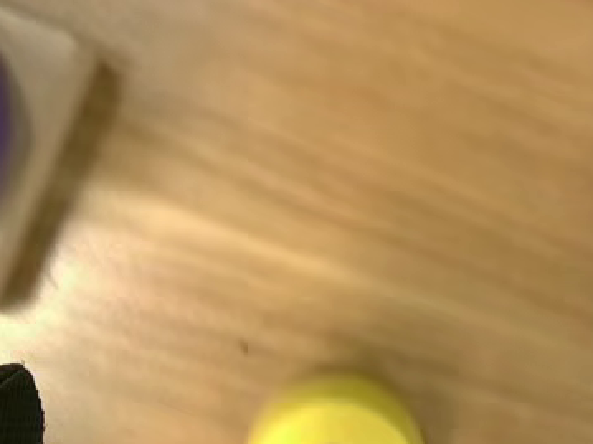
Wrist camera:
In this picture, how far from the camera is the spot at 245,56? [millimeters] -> 188 millimeters
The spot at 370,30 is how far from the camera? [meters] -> 0.185 meters
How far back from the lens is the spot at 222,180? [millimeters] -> 191 millimeters
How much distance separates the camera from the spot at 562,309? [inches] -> 7.3 inches
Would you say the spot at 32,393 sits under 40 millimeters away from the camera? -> No
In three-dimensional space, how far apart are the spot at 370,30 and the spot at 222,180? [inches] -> 2.5 inches
